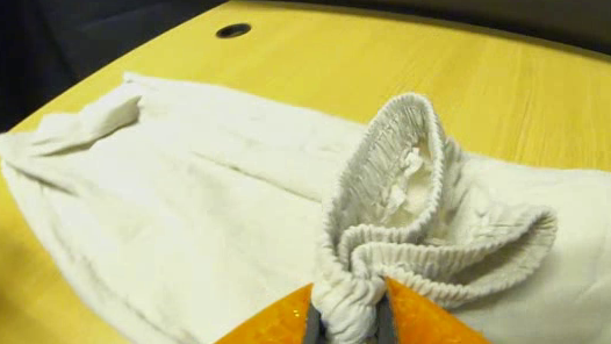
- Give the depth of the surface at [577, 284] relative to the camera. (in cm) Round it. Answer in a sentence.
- The depth is 13 cm.
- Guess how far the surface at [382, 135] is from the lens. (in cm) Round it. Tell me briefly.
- Roughly 17 cm from the viewpoint.
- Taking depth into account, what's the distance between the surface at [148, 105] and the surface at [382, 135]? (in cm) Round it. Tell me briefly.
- Close to 23 cm.
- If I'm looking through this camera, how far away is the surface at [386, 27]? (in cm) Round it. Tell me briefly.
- Maybe 42 cm.
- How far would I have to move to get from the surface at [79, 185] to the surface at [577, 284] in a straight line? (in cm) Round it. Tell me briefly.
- Around 32 cm, point to point.
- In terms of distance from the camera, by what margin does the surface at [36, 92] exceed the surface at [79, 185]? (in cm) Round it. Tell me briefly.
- Close to 49 cm.
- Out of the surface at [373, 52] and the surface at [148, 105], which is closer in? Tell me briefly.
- Looks like the surface at [148, 105].
